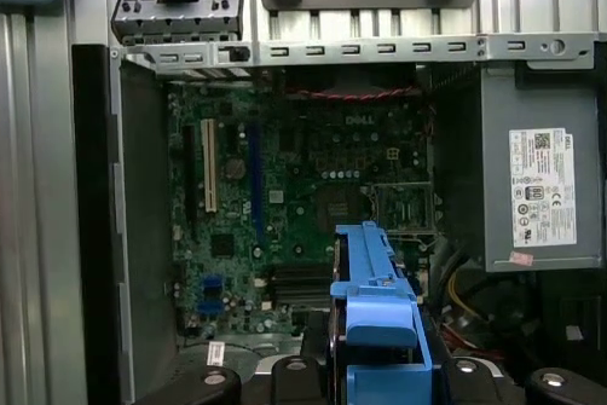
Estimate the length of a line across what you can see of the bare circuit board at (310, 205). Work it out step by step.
Real size ≈ 24.7 cm
Opposite edges: (172, 211), (438, 201)
Apparent size = sqrt((438 - 172)^2 + (211 - 201)^2) = 266 px
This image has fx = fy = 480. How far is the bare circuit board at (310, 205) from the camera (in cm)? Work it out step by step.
Distance = focal length * real size / apparent size = 480 * 24.7 / 266 = 44.6 cm
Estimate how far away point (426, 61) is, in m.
0.296
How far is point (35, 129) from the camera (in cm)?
46.4
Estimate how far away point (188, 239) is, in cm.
45.0
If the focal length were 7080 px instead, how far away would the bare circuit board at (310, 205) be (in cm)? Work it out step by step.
Distance = focal length * real size / apparent size = 7080 * 24.7 / 266 = 657.4 cm
